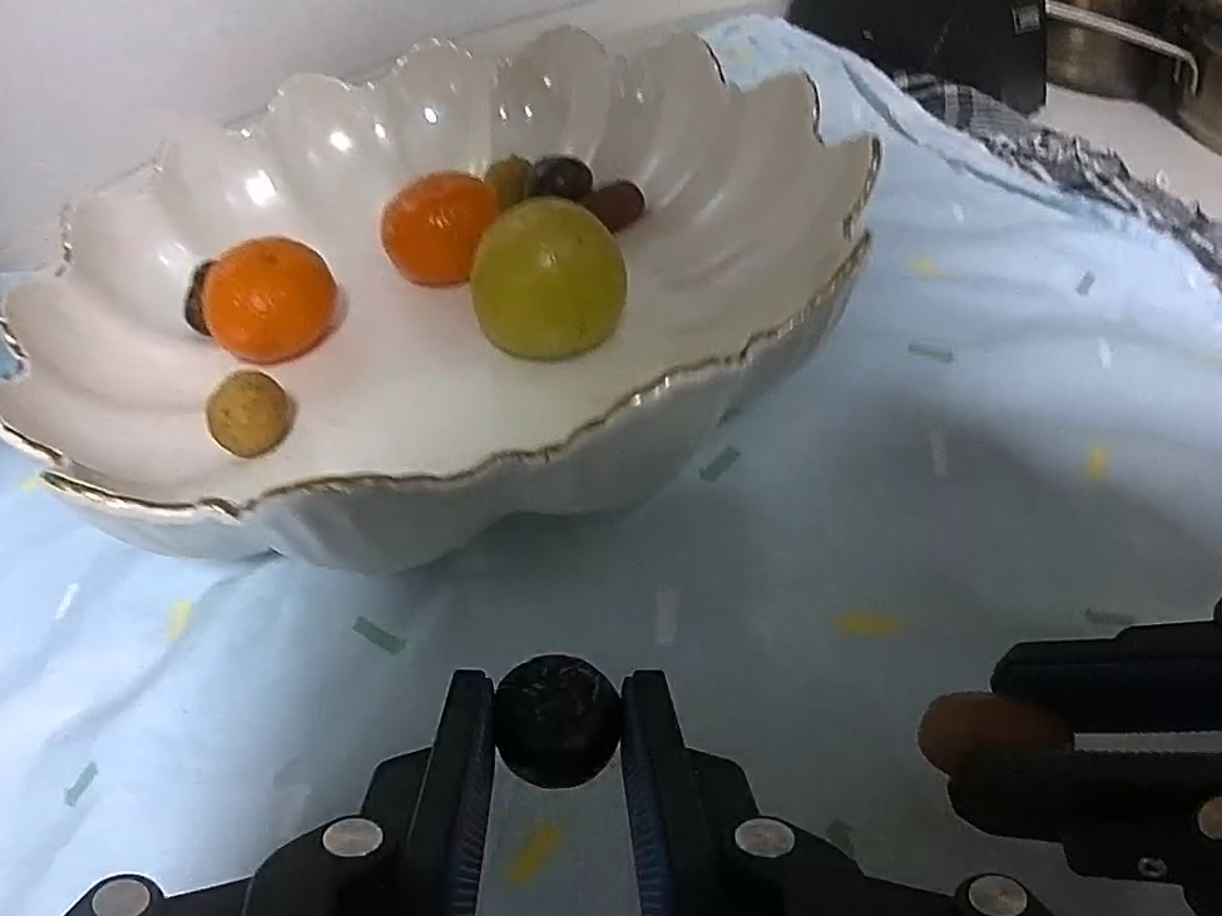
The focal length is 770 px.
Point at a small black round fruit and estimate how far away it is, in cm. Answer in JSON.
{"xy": [560, 733], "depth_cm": 11.7}
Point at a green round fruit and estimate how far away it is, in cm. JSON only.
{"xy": [550, 280], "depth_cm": 21.9}
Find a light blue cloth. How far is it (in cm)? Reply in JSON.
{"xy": [943, 461], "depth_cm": 20.3}
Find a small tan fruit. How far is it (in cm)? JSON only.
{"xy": [250, 414], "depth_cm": 21.9}
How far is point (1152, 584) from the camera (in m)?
0.165
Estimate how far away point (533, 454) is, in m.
0.139
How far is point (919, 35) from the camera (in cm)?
37.1
